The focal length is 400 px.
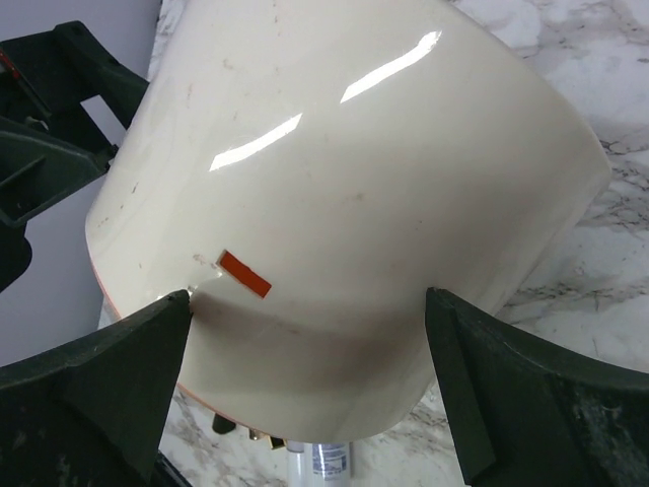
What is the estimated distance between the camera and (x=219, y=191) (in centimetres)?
13.6

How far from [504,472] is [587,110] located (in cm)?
29.5

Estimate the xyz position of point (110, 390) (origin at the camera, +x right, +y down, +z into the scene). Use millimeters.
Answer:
(-49, 33, 89)

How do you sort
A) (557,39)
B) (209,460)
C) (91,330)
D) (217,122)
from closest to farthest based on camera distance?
(217,122) → (557,39) → (209,460) → (91,330)

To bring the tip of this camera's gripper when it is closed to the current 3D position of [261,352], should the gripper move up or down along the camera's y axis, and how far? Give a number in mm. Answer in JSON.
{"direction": "down", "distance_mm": 20}

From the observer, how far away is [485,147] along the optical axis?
0.423 ft

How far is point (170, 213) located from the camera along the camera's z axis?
0.480ft

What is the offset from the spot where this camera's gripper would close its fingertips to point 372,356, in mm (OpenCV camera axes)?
(23, 22, 1)

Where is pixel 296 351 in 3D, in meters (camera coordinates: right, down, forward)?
(-0.011, 0.039, 0.146)

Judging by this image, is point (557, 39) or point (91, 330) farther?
point (91, 330)

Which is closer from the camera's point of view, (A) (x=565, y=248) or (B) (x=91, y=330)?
(A) (x=565, y=248)

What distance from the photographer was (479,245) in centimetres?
14.1

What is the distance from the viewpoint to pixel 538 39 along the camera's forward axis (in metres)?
0.312

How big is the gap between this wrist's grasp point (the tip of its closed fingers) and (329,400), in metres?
0.041

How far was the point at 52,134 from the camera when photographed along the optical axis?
284 mm

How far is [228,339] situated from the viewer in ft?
0.484

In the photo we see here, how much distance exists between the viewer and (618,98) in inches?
10.96

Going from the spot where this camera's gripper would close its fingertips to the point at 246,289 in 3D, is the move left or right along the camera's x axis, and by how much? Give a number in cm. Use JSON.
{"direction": "left", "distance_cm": 2.3}

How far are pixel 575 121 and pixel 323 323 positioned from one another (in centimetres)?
10.7

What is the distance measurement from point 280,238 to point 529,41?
302 mm

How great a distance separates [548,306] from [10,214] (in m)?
0.371

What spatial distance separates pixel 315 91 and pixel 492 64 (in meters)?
0.056

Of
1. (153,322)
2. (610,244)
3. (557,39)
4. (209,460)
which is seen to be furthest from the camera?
(209,460)

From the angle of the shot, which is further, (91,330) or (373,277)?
(91,330)

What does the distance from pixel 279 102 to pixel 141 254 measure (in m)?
0.080

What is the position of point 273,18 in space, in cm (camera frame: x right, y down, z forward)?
(-1.7, -7.2, 12.5)

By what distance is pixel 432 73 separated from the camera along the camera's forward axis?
125 millimetres
